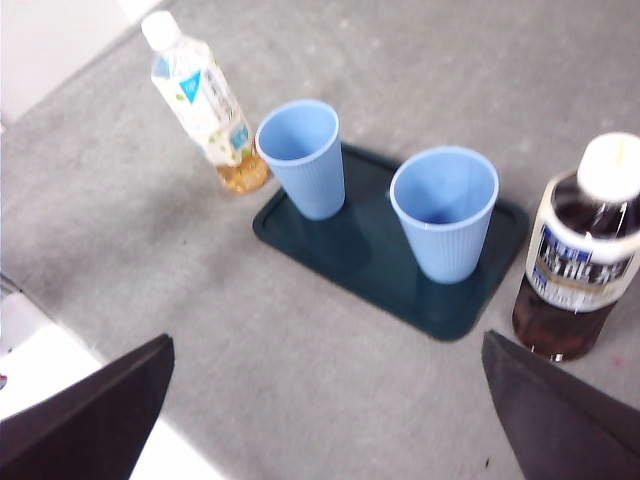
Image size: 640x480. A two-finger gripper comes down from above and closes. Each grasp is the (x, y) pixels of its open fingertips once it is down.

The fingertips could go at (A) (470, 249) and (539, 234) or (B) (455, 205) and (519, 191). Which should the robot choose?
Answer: B

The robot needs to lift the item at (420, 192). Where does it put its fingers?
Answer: [[396, 245], [507, 219]]

